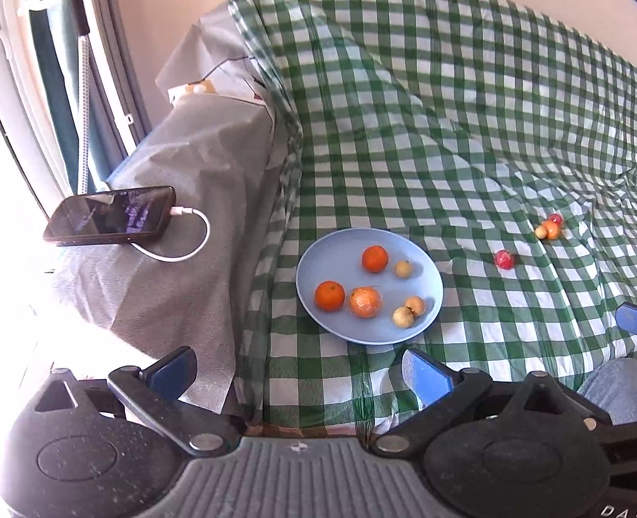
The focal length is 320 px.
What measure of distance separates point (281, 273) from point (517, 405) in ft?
1.27

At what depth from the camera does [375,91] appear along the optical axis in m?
0.62

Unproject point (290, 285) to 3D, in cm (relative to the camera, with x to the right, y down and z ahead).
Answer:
(-3.8, 3.5, 42.3)

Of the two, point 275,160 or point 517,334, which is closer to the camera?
point 517,334

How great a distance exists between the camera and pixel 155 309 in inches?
9.71

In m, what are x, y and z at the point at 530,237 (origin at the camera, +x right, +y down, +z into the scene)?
(0.398, -0.044, 0.498)

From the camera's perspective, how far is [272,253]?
0.43 m

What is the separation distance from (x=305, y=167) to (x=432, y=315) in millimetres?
400

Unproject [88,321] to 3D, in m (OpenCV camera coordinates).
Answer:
(-0.190, 0.050, 0.209)

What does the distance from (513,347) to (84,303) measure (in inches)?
19.28

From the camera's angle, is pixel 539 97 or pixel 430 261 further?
pixel 539 97

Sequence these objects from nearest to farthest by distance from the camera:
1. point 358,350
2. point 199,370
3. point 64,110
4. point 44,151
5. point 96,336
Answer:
point 96,336, point 199,370, point 358,350, point 64,110, point 44,151

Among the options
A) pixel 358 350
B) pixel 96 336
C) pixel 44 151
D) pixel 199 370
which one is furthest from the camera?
pixel 44 151

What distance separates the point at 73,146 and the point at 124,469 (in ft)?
3.10

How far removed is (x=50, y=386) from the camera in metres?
0.06

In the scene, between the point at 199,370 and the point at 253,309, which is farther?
the point at 253,309

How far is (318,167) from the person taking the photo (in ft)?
2.07

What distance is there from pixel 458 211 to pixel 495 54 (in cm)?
44.5

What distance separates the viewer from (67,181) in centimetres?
75.8

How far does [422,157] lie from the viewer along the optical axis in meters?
0.62

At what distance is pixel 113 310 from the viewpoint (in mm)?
222

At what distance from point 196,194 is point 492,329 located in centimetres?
41.3

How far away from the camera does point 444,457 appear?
52mm
